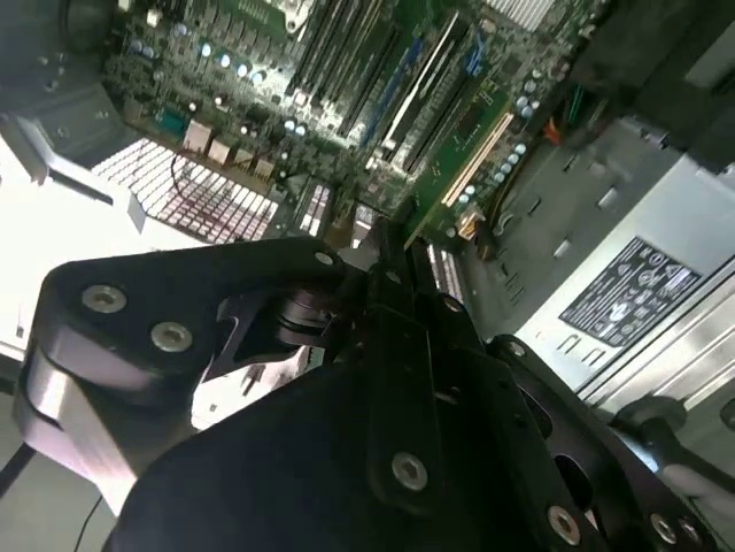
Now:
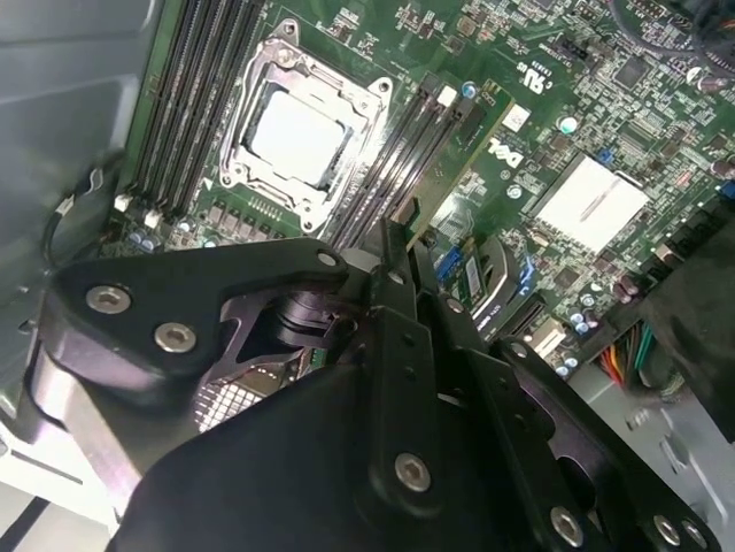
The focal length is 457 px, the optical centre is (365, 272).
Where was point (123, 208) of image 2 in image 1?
[126, 7]
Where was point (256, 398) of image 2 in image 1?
[251, 191]
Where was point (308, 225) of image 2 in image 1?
[291, 25]
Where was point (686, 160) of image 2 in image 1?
out of view
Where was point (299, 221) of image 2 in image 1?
[284, 20]
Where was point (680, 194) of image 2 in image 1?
out of view
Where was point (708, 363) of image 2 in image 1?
[617, 74]
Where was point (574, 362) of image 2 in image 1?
[523, 149]
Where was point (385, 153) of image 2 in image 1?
out of view
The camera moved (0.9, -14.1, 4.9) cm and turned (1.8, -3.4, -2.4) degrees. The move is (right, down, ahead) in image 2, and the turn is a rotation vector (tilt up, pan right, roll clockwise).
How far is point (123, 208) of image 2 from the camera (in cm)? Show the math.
Match in image 1: (126, 7)
Lens distortion: small
With the camera's turn undone = (126, 7) rotated by (-1.8, 3.4, 2.4) degrees = (174, 24)
Parallax in y = 24 - 208 = -184 px
Pixels from centre = 24 - 272 = -248 px
Depth = (focal length * move down - pixels from centre * move ahead) / parallax = (457 * (-14.1) - (-248) * 4.9) / (-184) = (-6443.7 - (-1215.2)) / (-184) = -5228.5 / (-184) = 28.4 cm
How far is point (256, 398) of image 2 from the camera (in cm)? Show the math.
Match in image 1: (251, 191)
Lens distortion: small
With the camera's turn undone = (251, 191) rotated by (-1.8, 3.4, 2.4) degrees = (283, 203)
Parallax in y = 203 - 398 = -195 px
Pixels from centre = 203 - 272 = -69 px
Depth = (focal length * move down - pixels from centre * move ahead) / parallax = (457 * (-14.1) - (-69) * 4.9) / (-195) = (-6443.7 - (-338.1)) / (-195) = -6105.6 / (-195) = 31.3 cm
